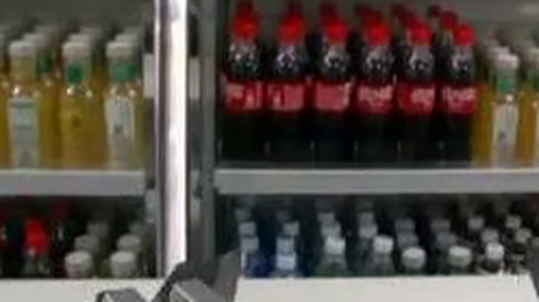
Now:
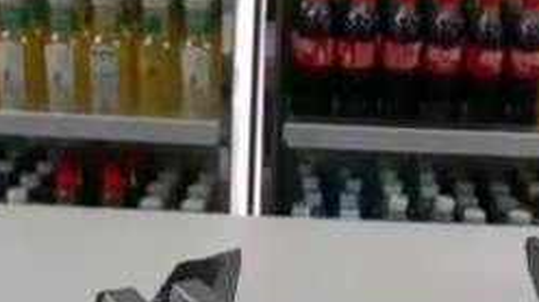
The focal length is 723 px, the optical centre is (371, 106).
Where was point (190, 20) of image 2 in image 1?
[113, 68]
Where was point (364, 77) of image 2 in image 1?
[295, 119]
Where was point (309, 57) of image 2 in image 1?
[238, 101]
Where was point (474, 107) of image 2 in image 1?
[408, 145]
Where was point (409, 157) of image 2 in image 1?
[347, 198]
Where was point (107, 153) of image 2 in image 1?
[31, 208]
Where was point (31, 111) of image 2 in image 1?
out of view
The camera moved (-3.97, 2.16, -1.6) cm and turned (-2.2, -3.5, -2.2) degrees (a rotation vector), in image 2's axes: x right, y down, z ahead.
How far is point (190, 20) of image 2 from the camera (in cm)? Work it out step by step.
Same point in image 1: (113, 68)
Lens distortion: small
Without the rotation = (113, 68) rotated by (2.2, 3.5, 2.2) degrees = (163, 32)
Parallax in x = 163 - 190 = -27 px
Pixels from centre = 163 - 371 = -208 px
Depth = (focal length · move right - pixels from centre · move ahead) / parallax = (723 · (-3.97) - (-208) · (-1.6)) / (-27) = (-2870.31 - 332.8) / (-27) = -3203.11 / (-27) = 118.6 cm
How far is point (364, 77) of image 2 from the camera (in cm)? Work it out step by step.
Same point in image 1: (295, 119)
Lens distortion: small
Without the rotation = (295, 119) rotated by (2.2, 3.5, 2.2) degrees = (340, 89)
Parallax in x = 340 - 364 = -24 px
Pixels from centre = 340 - 371 = -31 px
Depth = (focal length · move right - pixels from centre · move ahead) / parallax = (723 · (-3.97) - (-31) · (-1.6)) / (-24) = (-2870.31 - 49.6) / (-24) = -2919.91 / (-24) = 121.7 cm
